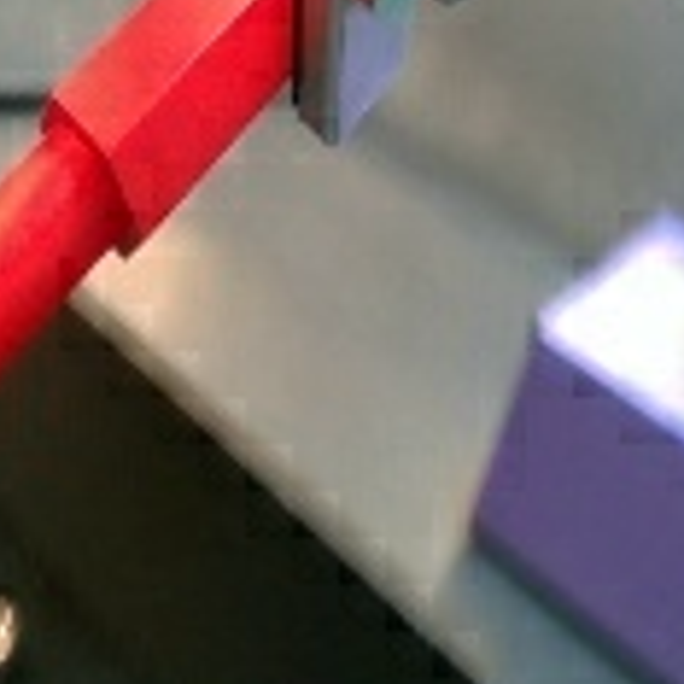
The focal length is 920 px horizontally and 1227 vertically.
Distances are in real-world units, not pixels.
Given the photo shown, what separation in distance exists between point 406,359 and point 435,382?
0.043ft

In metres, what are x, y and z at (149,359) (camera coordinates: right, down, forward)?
(-0.037, 0.002, 0.172)

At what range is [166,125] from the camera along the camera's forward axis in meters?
0.126

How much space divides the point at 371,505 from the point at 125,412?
0.115 m

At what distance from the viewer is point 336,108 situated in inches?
5.52

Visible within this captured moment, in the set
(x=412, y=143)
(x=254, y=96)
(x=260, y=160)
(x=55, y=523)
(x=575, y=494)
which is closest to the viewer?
(x=254, y=96)

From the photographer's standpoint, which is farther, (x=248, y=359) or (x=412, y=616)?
(x=248, y=359)

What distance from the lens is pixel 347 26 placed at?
0.131m

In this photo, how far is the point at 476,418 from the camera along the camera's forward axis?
13.61 inches

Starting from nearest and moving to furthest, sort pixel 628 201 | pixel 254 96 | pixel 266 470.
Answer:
1. pixel 254 96
2. pixel 266 470
3. pixel 628 201

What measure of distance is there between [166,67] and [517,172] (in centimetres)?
46.7

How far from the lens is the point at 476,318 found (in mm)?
427

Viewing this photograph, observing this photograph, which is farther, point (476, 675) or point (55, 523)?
point (55, 523)

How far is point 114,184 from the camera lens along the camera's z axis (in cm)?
12.4

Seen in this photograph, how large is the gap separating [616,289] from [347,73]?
214 mm

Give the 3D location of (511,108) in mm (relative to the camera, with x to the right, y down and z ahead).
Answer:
(103, -109, 569)

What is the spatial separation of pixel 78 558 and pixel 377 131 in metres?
0.450

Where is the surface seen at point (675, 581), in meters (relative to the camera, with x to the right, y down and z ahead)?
(0.086, 0.046, 0.255)

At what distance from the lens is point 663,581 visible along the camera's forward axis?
0.256 meters

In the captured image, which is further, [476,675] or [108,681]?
[108,681]

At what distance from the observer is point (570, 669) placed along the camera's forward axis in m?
0.256

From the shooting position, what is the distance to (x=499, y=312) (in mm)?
444

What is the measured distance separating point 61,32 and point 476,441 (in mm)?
235
